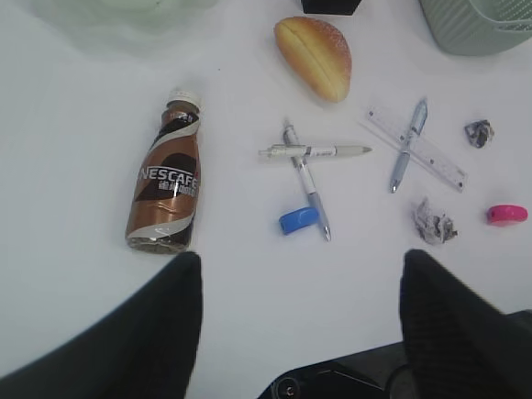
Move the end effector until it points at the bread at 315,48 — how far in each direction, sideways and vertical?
0.7 inches right, 0.5 inches up
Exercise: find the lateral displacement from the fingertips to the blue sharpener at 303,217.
0.2 inches right
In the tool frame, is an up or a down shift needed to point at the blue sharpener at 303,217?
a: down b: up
a
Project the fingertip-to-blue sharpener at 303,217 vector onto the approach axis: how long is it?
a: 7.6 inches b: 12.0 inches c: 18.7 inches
b
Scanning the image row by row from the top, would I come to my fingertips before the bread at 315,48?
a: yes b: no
b
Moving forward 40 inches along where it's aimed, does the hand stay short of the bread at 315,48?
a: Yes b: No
b
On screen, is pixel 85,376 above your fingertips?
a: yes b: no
b
